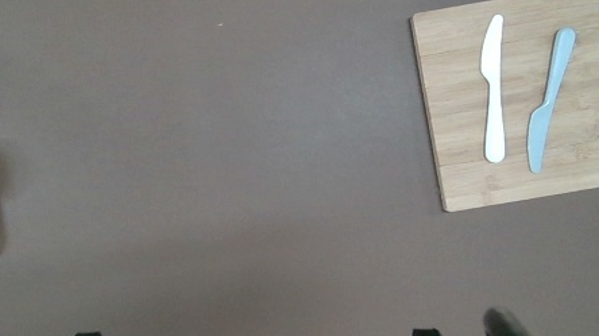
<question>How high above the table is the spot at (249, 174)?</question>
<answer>roughly 0.0 inches</answer>
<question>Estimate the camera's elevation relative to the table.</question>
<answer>roughly 25.1 inches</answer>
